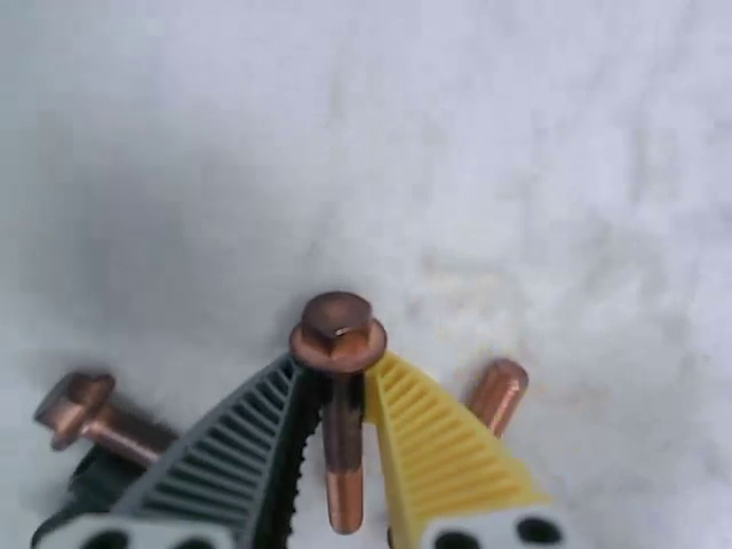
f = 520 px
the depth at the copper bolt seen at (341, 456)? 13.4 cm
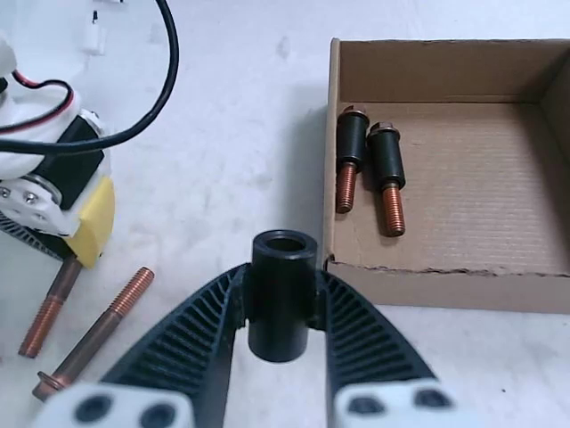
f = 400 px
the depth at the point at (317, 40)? 33.1 cm
